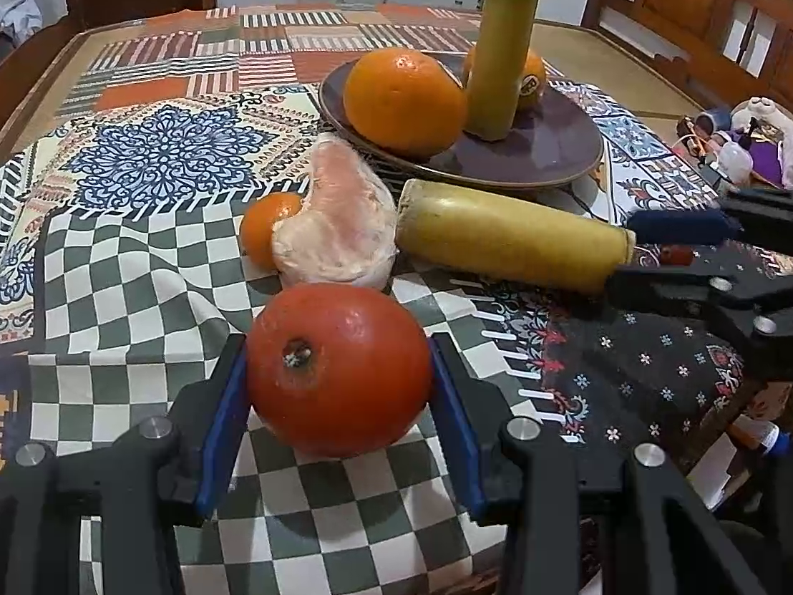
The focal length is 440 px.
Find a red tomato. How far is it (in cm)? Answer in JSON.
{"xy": [338, 369], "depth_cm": 9.2}
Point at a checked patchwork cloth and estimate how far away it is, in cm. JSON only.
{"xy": [112, 272], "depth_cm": 17.2}
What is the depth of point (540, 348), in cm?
16.4
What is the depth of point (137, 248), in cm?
18.2
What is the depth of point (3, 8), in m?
1.220
